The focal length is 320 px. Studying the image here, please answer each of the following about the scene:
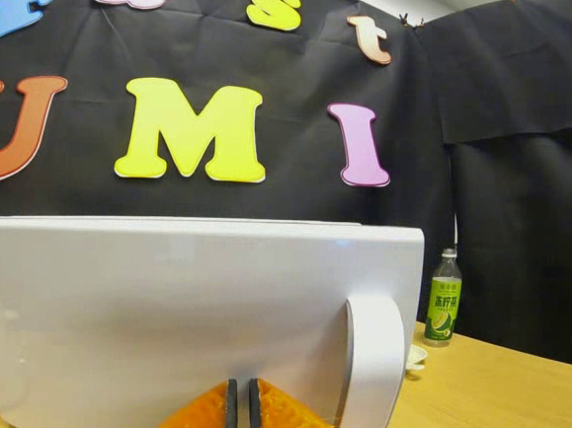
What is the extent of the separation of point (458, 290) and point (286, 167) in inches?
19.82

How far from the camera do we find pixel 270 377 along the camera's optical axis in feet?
0.46

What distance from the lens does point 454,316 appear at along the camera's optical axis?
490mm

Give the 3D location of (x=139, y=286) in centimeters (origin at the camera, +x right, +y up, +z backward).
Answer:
(-6.8, -3.8, -13.3)

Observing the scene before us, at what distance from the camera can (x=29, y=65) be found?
0.48m

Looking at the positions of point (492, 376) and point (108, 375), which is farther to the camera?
point (492, 376)

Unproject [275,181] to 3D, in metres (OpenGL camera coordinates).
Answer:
(-0.025, 0.088, -0.756)

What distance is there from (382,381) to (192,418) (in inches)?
3.33

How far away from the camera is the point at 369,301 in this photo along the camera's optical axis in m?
0.15

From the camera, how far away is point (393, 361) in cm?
12.1

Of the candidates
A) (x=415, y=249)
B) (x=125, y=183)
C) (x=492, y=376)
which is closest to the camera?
(x=415, y=249)

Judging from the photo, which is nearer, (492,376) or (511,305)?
(492,376)

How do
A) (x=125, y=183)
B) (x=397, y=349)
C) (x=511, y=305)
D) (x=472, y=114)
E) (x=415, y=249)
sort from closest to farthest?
(x=397, y=349) < (x=415, y=249) < (x=125, y=183) < (x=511, y=305) < (x=472, y=114)

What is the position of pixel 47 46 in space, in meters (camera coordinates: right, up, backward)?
(-0.560, 0.505, -0.507)

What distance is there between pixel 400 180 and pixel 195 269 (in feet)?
2.93

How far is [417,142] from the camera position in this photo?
0.97 meters

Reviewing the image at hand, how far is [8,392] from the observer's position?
11.6 centimetres

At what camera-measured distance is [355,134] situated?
87.3 cm

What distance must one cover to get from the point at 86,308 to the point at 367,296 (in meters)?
0.14

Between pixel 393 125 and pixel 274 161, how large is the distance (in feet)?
1.50

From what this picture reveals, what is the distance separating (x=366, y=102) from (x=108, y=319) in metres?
0.97

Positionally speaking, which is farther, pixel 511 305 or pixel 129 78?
pixel 511 305

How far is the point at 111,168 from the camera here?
591 millimetres
